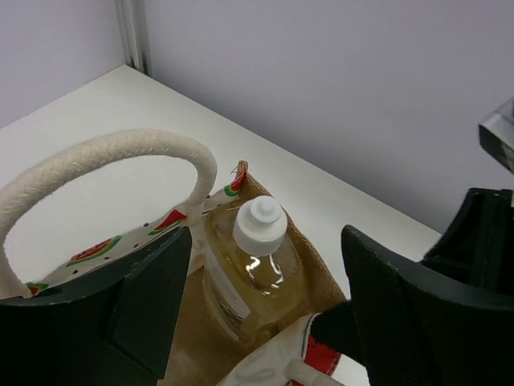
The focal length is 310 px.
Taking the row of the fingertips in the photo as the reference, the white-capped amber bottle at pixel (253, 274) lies below it.
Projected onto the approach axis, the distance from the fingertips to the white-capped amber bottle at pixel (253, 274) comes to 0.8cm.
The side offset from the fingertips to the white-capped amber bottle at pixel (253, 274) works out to 0.6cm left.
